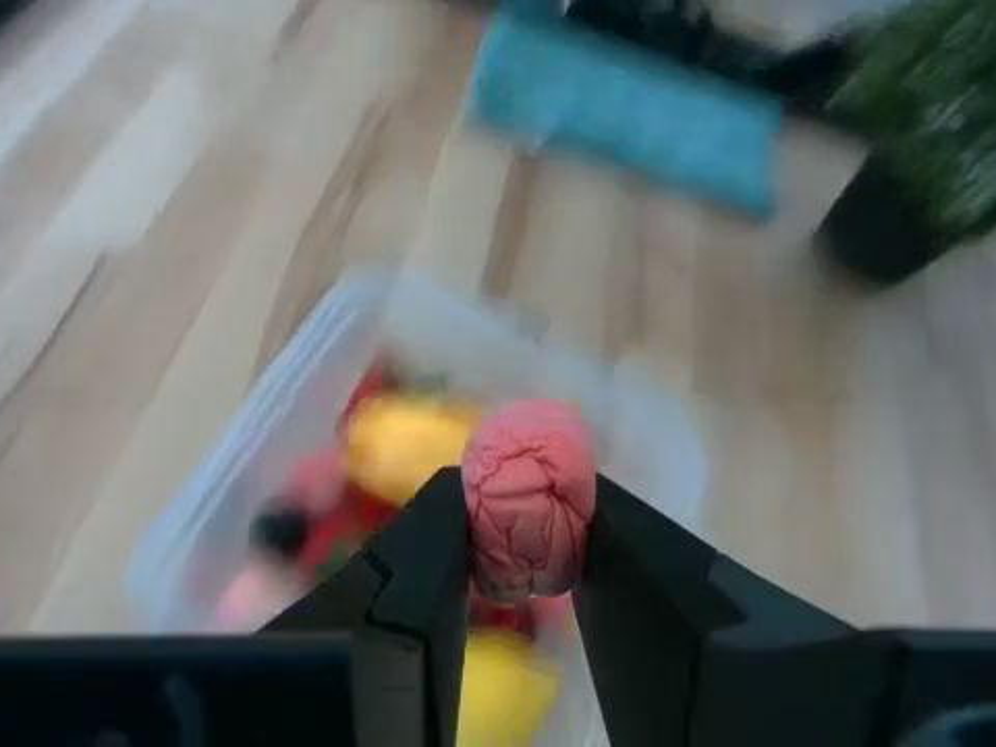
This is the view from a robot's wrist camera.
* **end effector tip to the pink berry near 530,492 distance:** 21 millimetres.
